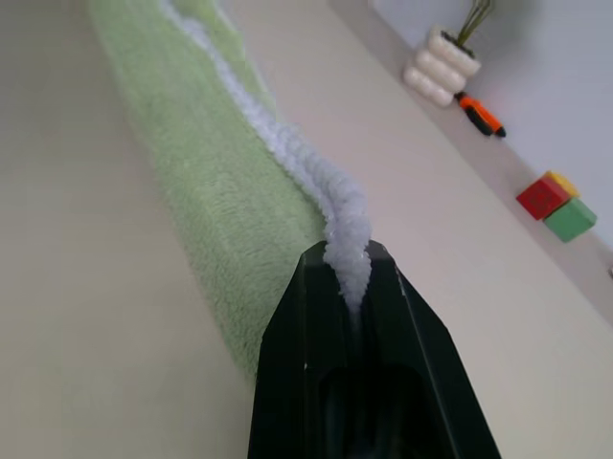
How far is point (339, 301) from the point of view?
0.067 meters

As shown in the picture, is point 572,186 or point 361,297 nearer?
point 361,297

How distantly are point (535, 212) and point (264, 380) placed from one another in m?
0.497

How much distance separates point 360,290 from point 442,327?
0.050ft

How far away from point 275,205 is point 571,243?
0.487 metres

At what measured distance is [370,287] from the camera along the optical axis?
0.224 ft

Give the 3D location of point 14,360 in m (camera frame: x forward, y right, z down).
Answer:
(0.135, -0.103, 0.047)

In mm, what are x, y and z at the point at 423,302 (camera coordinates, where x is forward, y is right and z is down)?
(67, 22, 13)

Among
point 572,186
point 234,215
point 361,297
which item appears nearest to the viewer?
point 361,297

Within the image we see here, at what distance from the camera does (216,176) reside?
0.114 m

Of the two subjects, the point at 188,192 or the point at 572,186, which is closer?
the point at 188,192

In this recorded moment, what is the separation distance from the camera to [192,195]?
0.370 ft

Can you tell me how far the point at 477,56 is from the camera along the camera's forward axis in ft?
2.100

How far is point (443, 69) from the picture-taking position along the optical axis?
55.1 centimetres

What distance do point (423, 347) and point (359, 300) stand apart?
0.013m

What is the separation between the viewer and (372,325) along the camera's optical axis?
0.064 m

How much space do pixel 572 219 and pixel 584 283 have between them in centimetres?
9.1

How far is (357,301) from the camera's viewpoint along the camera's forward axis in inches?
2.67

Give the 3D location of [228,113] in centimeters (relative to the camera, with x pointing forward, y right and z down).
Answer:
(12.5, -2.4, -3.8)

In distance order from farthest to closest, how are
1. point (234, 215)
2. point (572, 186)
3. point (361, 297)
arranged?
point (572, 186) > point (234, 215) > point (361, 297)

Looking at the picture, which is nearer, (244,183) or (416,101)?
(244,183)

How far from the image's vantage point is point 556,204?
45.1 centimetres

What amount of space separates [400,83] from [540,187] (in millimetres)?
242
